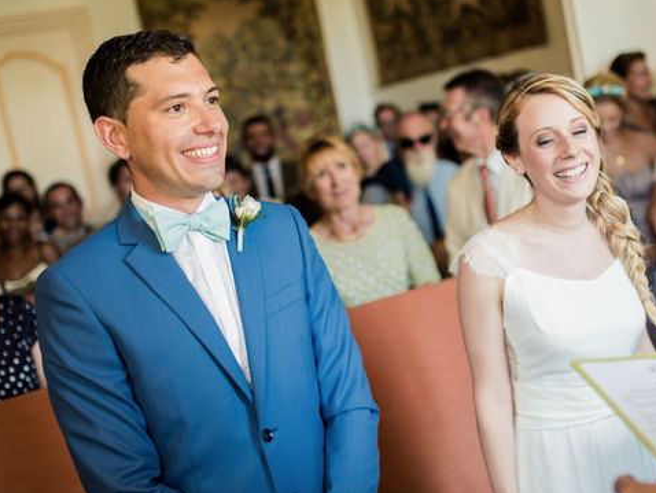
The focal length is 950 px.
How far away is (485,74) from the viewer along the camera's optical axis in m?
4.54

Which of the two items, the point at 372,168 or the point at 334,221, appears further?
the point at 372,168

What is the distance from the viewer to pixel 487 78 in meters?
4.51

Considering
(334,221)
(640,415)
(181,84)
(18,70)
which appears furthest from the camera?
(18,70)

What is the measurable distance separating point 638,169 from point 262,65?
6944mm

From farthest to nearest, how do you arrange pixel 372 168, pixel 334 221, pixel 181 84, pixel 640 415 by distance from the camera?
1. pixel 372 168
2. pixel 334 221
3. pixel 181 84
4. pixel 640 415

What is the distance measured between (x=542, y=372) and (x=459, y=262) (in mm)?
364

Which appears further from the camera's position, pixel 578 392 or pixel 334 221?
pixel 334 221

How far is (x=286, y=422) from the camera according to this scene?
7.43 feet

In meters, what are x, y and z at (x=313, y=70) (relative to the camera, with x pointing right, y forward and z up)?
(-0.17, 11.28, 2.09)

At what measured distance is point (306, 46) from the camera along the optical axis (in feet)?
36.9

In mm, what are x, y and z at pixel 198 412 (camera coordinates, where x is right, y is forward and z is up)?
(-296, 2189, -380)

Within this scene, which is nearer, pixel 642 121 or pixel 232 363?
pixel 232 363

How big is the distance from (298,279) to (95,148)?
822 centimetres

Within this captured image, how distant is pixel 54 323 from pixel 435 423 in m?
1.65

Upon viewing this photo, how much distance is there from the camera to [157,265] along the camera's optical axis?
2228mm

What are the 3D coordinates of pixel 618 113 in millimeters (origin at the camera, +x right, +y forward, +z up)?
(1577, 5084, 723)

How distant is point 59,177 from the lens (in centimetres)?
1004

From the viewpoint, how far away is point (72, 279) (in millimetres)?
2169

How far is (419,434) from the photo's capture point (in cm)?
338

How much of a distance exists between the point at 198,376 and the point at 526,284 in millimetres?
873

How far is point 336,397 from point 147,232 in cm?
62

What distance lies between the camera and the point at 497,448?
2.46 m
